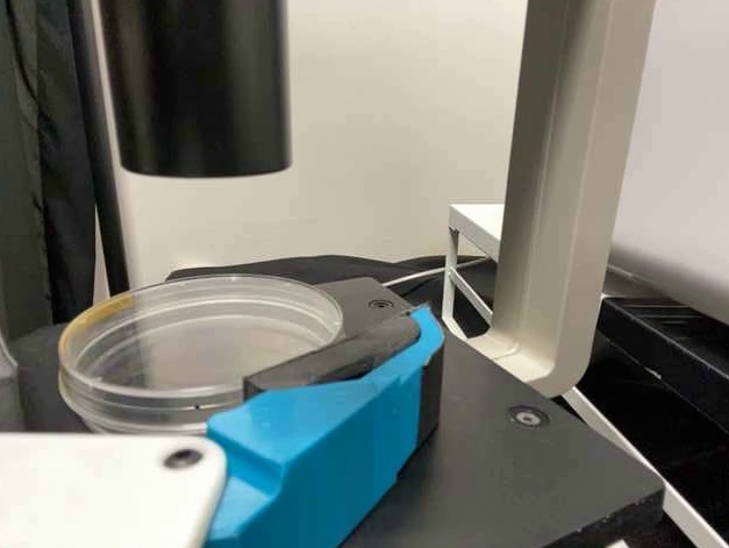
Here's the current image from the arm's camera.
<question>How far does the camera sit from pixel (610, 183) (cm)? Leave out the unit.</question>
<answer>19.7</answer>
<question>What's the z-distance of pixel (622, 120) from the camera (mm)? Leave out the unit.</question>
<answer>188</answer>
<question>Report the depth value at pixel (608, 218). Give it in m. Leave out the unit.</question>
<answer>0.203</answer>
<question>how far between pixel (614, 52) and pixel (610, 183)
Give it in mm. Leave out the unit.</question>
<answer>46</answer>
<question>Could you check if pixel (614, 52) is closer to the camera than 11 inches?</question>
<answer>yes</answer>
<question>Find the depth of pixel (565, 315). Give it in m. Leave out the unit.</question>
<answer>0.217</answer>
